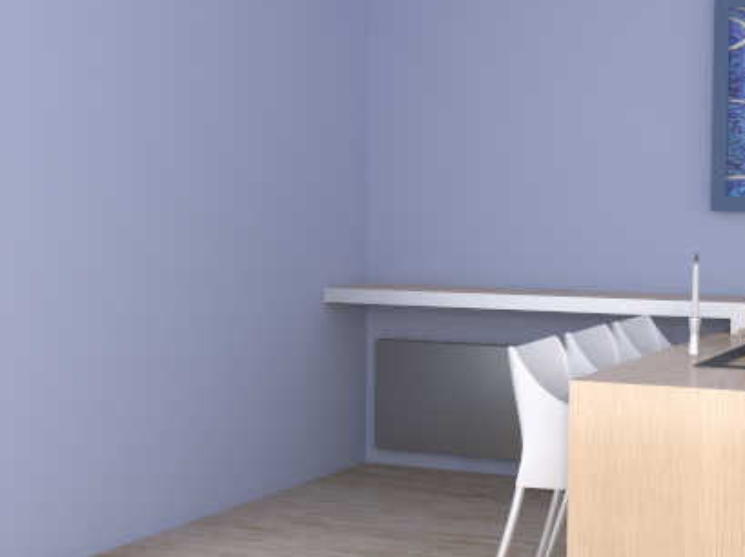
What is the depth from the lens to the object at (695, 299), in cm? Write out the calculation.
Edges: (698, 256), (691, 355)
Real span across the view ≈ 33.6 cm
Span in pixels = √((698 - 691)² + (355 - 256)²) = 99 px
Focal length ≈ 1620 px
Depth = focal length · real span / span in pixels = 1620 · 33.6 / 99 = 549.8 cm
